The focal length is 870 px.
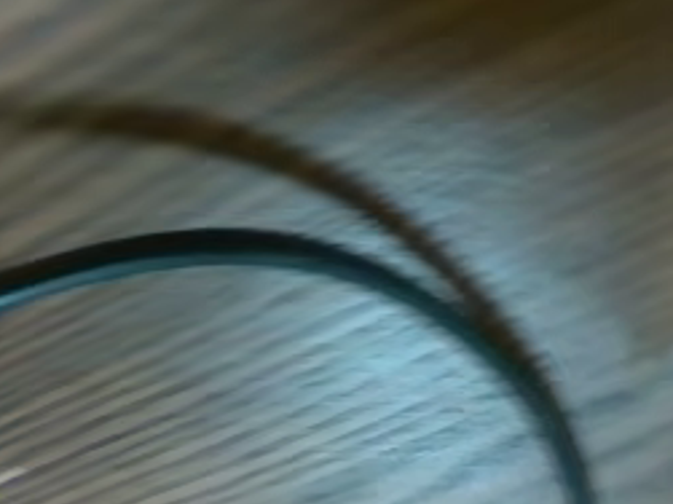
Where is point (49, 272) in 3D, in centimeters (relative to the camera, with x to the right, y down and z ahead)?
(-3.5, 0.2, 10.8)

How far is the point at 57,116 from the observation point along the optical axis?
9.7cm

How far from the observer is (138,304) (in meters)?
0.111

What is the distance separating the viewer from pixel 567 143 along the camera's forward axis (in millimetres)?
97

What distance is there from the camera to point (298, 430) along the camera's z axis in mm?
121

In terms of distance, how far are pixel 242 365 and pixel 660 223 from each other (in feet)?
0.182

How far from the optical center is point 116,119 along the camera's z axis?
97 millimetres

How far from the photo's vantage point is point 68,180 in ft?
0.332

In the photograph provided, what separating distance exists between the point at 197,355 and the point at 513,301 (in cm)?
4.1

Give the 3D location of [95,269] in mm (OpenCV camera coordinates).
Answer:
(-29, 2, 108)

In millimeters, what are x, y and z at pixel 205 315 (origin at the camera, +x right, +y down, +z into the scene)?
(-16, 8, 111)

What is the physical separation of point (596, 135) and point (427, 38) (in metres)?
0.023

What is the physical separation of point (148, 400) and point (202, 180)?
34 mm

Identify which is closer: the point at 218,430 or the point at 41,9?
the point at 41,9

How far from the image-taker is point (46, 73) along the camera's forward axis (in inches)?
3.72

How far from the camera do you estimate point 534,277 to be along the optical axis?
10.7 centimetres

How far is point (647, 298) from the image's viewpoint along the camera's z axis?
0.356 feet

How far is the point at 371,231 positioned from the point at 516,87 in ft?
0.080

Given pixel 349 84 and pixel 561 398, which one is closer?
pixel 349 84

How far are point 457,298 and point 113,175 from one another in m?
0.044
